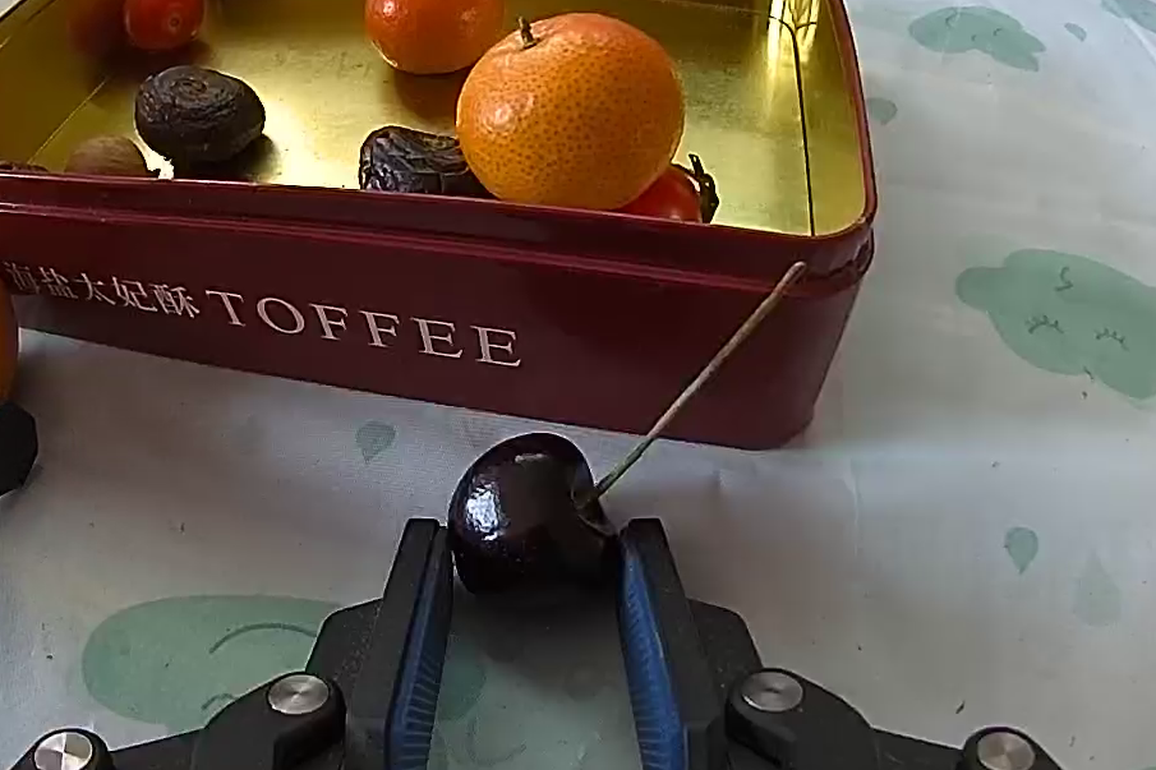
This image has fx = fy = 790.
Input: Which direction, right or left, would a robot push the small red tomato at [164, 10] to get it to the dark cherry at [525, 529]?
Output: right
Input: Which way does the orange at [575, 109] have to go in the picture to reach the dark cherry? Up or down?
Output: down
Input: The orange at [575, 109] is the destination. Which way should the small red tomato at [164, 10] be pushed: left or right?
Output: right
Input: When the dark cherry is moved to the small red tomato at [164, 10], is the motion up or down in the image?
Output: up
